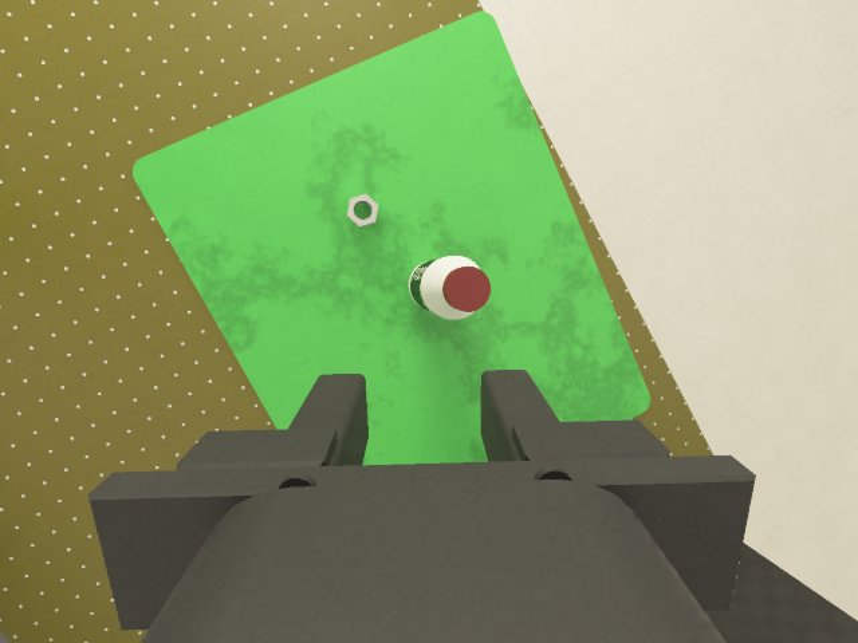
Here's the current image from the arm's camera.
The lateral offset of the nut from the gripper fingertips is 1.8 in to the left.
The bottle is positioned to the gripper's right.
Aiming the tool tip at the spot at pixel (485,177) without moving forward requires 2.5 in to the right and 2.9 in up.
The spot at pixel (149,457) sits 15.8 in from the gripper's fingertips.
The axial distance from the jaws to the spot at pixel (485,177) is 13.5 in.
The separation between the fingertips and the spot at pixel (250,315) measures 13.2 in.
